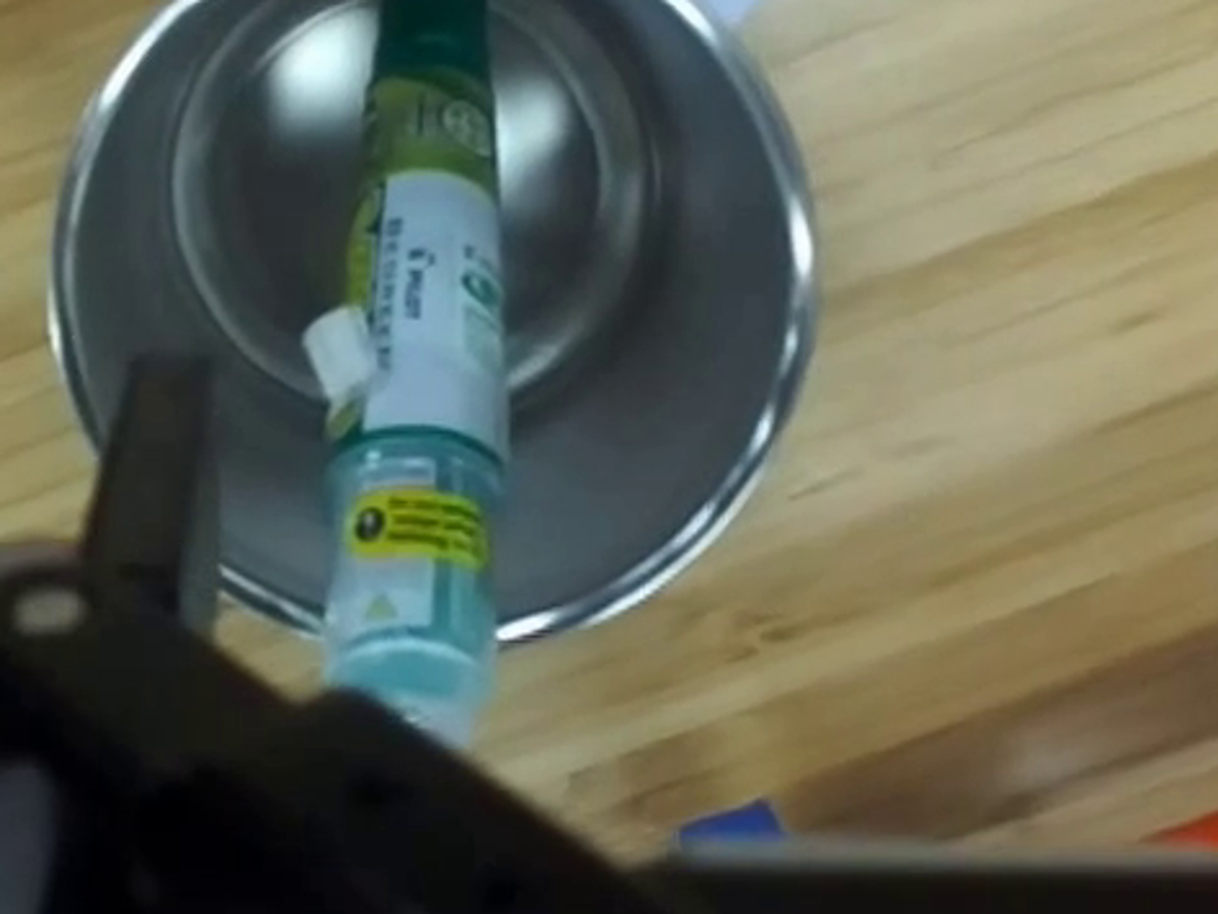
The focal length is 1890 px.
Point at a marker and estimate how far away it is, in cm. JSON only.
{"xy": [434, 298], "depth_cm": 22.8}
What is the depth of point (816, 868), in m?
0.096
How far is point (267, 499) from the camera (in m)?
0.243
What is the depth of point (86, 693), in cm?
10.7
